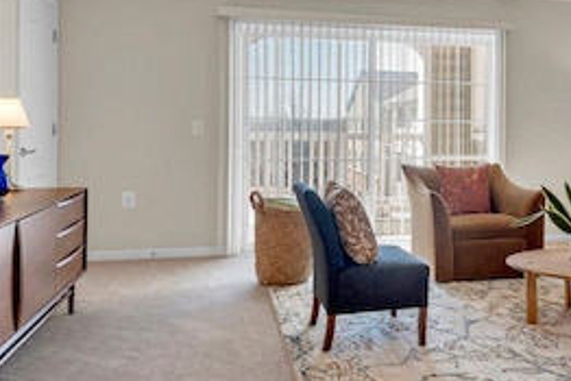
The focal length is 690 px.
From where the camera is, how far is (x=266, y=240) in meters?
4.92

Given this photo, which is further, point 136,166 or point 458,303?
point 136,166

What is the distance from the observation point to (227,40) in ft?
19.2

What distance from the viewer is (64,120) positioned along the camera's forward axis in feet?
19.0

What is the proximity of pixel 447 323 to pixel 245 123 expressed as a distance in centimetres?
279

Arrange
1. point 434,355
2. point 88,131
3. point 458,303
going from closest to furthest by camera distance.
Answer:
point 434,355
point 458,303
point 88,131

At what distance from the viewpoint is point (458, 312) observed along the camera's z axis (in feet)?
13.4

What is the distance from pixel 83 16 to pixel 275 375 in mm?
3696

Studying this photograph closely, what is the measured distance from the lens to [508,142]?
6.22 meters

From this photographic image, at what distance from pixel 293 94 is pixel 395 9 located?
46.9 inches

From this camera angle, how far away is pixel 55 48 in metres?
5.65

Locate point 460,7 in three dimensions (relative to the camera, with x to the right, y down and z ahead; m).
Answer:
(1.62, -1.69, 6.05)

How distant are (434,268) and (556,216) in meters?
1.18

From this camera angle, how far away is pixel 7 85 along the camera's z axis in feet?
15.2

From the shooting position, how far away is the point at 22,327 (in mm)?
3305

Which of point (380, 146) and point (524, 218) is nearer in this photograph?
point (524, 218)

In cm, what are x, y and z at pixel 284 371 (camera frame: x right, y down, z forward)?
(2, 83, 330)

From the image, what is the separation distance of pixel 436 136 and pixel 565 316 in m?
2.69

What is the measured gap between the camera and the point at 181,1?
229 inches

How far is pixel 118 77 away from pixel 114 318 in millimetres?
2303

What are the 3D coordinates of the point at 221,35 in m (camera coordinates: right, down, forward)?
(-0.52, -1.31, 5.87)

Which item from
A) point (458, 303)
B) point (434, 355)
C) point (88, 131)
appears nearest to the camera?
point (434, 355)
